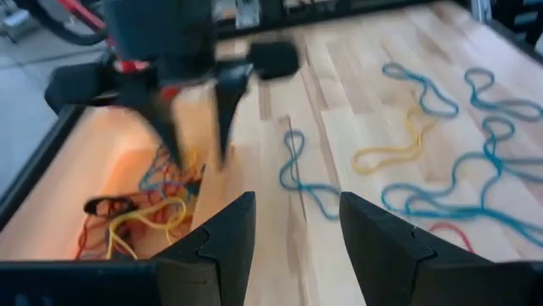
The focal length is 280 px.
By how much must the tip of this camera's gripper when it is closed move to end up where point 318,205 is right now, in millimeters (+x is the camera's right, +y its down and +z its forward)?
(37, 34, 183)

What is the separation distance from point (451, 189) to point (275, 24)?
1.520ft

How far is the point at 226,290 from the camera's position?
2.54 inches

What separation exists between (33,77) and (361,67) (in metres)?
3.205

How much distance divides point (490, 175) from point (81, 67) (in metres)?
0.388

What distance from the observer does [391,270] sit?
0.225 feet

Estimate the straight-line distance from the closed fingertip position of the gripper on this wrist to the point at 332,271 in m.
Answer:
0.167

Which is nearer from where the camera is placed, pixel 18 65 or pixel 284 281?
pixel 284 281

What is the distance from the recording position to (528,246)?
23.5 centimetres

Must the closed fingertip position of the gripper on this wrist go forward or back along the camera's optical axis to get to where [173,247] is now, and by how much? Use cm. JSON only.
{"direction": "back", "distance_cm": 4.6}

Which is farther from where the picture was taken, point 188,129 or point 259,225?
point 188,129

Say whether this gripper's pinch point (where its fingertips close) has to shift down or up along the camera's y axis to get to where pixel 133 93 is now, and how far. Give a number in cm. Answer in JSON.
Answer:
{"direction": "up", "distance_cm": 6.6}

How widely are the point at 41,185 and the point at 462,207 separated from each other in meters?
0.497

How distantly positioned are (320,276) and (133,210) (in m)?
0.221

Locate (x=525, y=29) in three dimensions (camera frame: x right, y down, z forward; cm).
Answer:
(55.2, -27.6, 59.8)

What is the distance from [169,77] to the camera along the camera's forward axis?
0.209 m

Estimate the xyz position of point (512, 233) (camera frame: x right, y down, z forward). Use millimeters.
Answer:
(215, 70, 244)

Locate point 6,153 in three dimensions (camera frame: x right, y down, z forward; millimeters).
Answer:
(-1819, -15, 1851)

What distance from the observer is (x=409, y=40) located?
18.81 inches

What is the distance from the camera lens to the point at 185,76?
21.1 centimetres

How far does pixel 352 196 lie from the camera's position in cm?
10.1

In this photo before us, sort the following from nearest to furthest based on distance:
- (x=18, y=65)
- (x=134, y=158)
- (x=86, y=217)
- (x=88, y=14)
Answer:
1. (x=86, y=217)
2. (x=134, y=158)
3. (x=88, y=14)
4. (x=18, y=65)

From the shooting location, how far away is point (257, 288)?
246mm

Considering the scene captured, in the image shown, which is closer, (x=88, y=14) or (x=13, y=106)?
(x=88, y=14)

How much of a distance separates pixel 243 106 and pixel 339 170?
186mm

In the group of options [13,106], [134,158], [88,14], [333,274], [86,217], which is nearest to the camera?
[333,274]

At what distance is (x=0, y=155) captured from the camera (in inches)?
72.68
